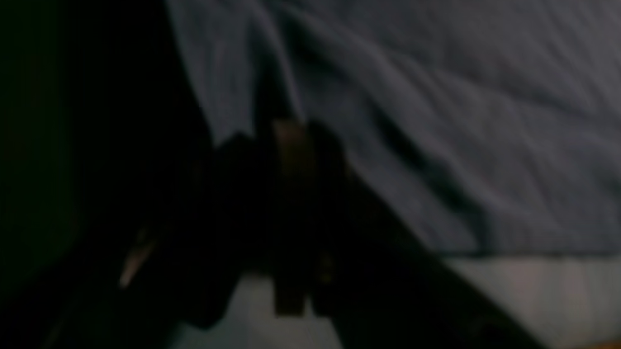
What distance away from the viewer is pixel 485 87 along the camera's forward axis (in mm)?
216

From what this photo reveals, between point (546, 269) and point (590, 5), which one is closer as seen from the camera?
point (546, 269)

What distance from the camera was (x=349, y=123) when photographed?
149mm

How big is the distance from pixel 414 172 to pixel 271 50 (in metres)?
0.069

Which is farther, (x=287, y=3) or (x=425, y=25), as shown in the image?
(x=425, y=25)

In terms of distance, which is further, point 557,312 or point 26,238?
point 557,312

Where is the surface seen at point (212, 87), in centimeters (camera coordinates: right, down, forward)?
(-2.6, -2.3, 11.5)

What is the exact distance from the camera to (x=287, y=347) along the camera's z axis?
0.122m

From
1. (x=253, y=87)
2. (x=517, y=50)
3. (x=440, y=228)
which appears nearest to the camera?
(x=253, y=87)

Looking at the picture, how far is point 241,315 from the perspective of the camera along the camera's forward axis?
11.3 centimetres

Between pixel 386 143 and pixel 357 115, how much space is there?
0.049 ft

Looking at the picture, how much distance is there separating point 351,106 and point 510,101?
11.3 centimetres

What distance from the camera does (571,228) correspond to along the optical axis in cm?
23.8

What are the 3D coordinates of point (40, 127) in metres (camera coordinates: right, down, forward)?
(-0.058, -0.010, 0.091)

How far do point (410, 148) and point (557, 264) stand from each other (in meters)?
0.116

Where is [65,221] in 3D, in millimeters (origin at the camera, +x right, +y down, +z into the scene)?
(-52, 10, 90)

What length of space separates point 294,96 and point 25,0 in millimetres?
71

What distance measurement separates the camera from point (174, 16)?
116 millimetres

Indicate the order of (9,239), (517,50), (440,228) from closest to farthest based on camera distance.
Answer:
(9,239) → (440,228) → (517,50)

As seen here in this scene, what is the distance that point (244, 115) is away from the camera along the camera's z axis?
120 millimetres

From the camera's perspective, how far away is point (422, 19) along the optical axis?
19.2 centimetres

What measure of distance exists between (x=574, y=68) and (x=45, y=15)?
27.4cm

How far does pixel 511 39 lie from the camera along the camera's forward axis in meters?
0.237
